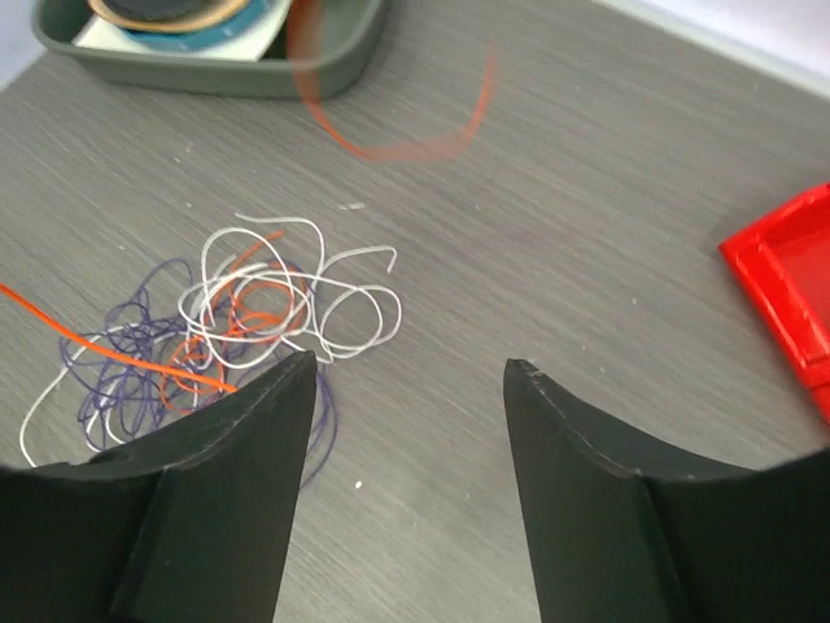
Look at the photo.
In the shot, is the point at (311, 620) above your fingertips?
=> No.
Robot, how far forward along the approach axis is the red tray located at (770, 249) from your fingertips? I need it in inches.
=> The forward offset of the red tray located at (770, 249) from the gripper's fingertips along the tool axis is 7.3 in.
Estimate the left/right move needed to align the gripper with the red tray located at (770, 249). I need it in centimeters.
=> I need to move sideways to line up with the red tray located at (770, 249), and the move is 25.6 cm to the right.
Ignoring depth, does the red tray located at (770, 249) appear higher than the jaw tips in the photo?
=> Yes.
